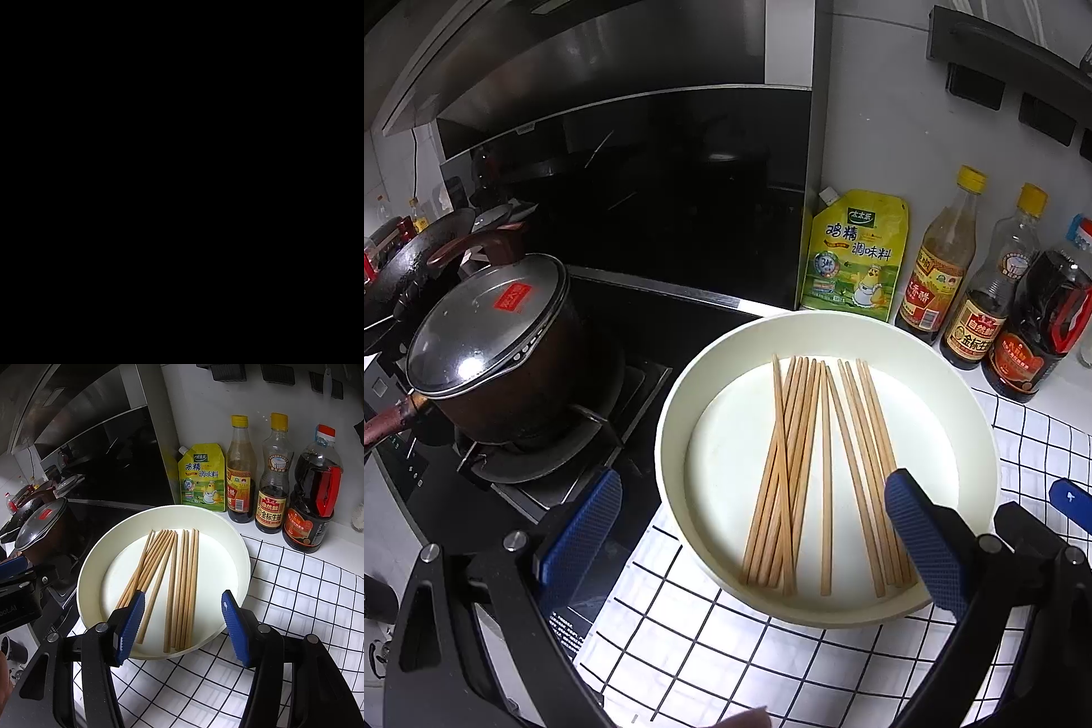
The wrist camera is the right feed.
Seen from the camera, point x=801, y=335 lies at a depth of 35.1 cm.
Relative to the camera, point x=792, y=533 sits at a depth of 24.5 cm.
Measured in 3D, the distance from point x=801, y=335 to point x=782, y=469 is 14.2 cm.
